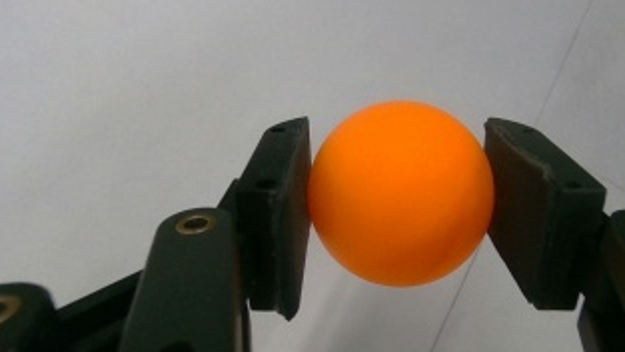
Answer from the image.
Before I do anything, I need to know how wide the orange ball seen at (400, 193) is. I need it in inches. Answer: About 1.5 inches.
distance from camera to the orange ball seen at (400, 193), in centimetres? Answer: About 8.3 centimetres.
